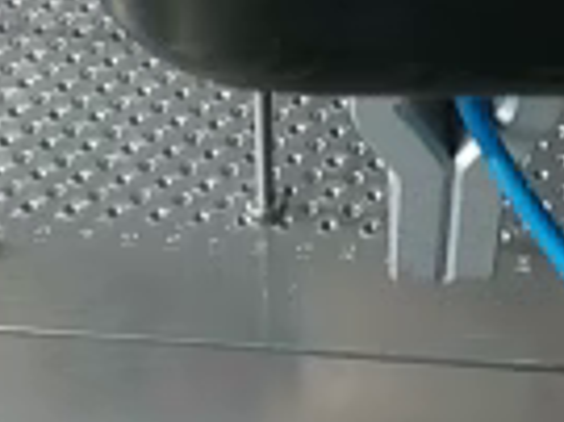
Query: From where this photo was taken, how far away is the point at (302, 361)? (Unit: mm) Format: JSON
Result: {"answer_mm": 530}
Query: How far away from the viewer does the point at (190, 399) sit? (Unit: mm) Format: JSON
Result: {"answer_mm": 515}
Query: depth of the point at (286, 181)
(Unit: mm) Format: JSON
Result: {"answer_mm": 604}
